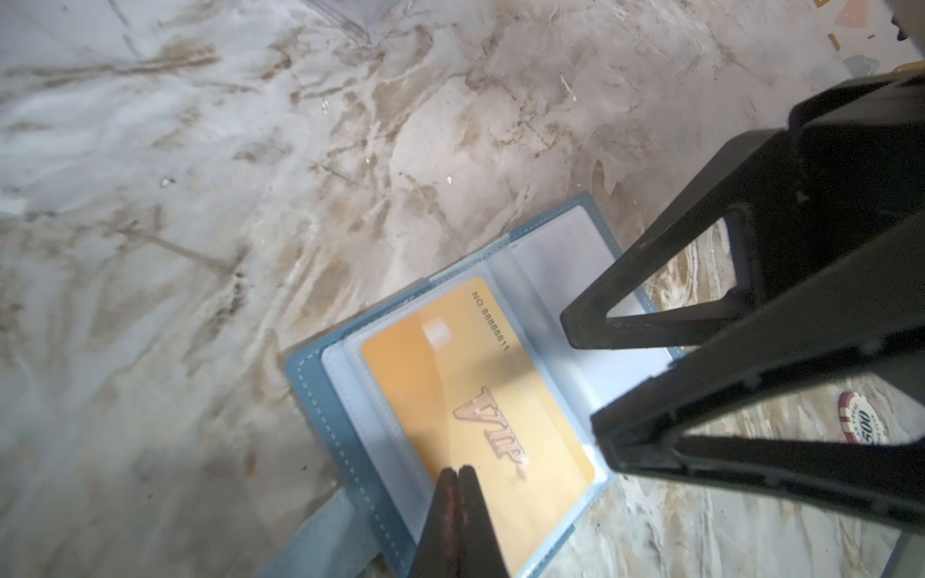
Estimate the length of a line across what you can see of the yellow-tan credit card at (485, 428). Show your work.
Real size ≈ 5.4 cm
Endpoints: (425, 465), (549, 391)
Size in the image = √((549 - 425)² + (465 - 391)²) = 144 px
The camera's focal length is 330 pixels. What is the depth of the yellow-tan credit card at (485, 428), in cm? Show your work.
Distance from the camera = focal length × real size / size in the image = 330 × 5.4 / 144 = 12.4 cm
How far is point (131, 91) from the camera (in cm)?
11.2
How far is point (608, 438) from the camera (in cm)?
7.3
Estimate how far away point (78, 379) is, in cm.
8.9
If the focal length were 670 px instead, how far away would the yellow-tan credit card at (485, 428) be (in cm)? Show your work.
Distance from the camera = focal length × real size / size in the image = 670 × 5.4 / 144 = 25.1 cm
